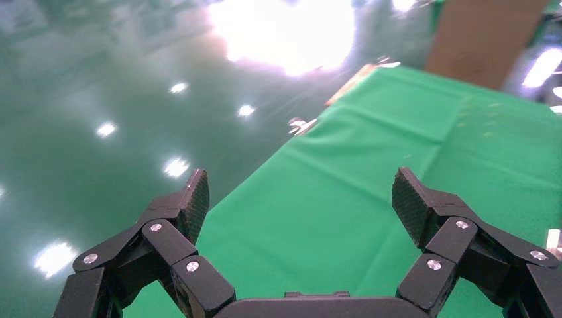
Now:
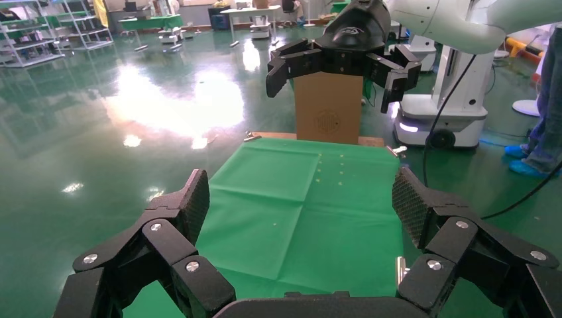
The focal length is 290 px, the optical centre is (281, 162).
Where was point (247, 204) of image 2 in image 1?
[379, 130]
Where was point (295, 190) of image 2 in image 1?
[433, 128]
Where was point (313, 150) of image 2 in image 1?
[456, 91]
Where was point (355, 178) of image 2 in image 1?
[506, 132]
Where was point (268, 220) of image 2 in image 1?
[401, 152]
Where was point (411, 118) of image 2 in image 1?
out of view
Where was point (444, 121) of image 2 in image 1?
out of view
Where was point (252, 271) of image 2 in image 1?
[381, 195]
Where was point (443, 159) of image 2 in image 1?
out of view
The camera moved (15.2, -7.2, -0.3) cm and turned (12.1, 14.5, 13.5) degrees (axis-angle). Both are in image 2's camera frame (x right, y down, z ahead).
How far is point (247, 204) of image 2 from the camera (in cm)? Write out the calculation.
In image 1: (379, 130)
Lens distortion: small
Corrected for the turn = (379, 130) rotated by (-12.1, -14.5, -13.5) degrees = (300, 179)
Parallax in x = 300 - 247 = 53 px
Pixels from centre = 300 - 281 = 19 px
Depth = (focal length * move right - pixels from centre * move ahead) / parallax = (290 * 15.2 - 19 * (-0.3)) / 53 = (4408 - (-5.7)) / 53 = 4413.7 / 53 = 83.3 cm
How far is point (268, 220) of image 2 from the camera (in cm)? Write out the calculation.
In image 1: (401, 152)
Lens distortion: small
Corrected for the turn = (401, 152) rotated by (-12.1, -14.5, -13.5) degrees = (324, 194)
Parallax in x = 324 - 268 = 56 px
Pixels from centre = 324 - 281 = 43 px
Depth = (focal length * move right - pixels from centre * move ahead) / parallax = (290 * 15.2 - 43 * (-0.3)) / 56 = (4408 - (-12.9)) / 56 = 4420.9 / 56 = 78.9 cm
